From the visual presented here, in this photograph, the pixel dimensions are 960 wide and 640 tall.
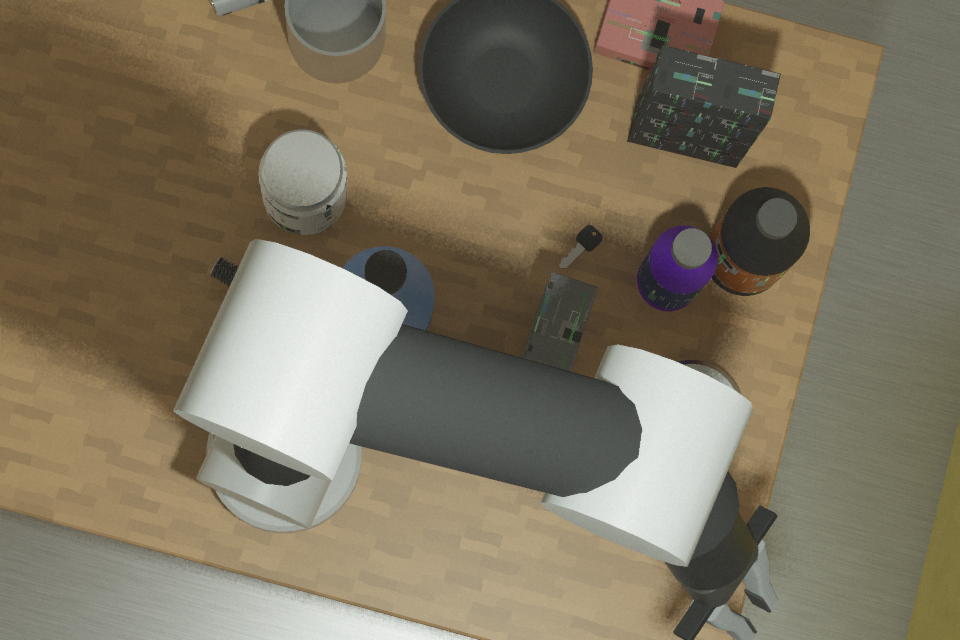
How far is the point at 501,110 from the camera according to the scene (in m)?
2.14

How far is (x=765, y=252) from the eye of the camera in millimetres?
1993

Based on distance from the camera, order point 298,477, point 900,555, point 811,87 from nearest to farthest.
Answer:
point 298,477
point 811,87
point 900,555

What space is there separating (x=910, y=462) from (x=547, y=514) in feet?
3.27

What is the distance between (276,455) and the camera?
4.591 feet

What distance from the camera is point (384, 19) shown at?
205.5 cm

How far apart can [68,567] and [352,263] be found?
1.12 meters

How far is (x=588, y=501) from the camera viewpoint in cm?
148.9

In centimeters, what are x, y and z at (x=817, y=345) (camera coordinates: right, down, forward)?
(39.7, 3.0, 299.9)

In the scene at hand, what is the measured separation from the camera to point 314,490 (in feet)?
6.36

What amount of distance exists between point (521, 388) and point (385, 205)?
696 mm

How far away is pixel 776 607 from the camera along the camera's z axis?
2952 mm

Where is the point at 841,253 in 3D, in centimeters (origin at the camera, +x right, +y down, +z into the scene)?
(42.7, -7.9, 301.6)

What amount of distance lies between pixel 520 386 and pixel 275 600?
1524mm

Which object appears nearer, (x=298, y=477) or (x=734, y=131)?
(x=298, y=477)

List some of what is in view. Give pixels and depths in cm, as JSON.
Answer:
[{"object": "jar", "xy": [303, 182], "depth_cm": 201.7}, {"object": "key", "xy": [583, 244], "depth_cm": 212.5}]

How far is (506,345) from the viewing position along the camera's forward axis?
211.4 cm
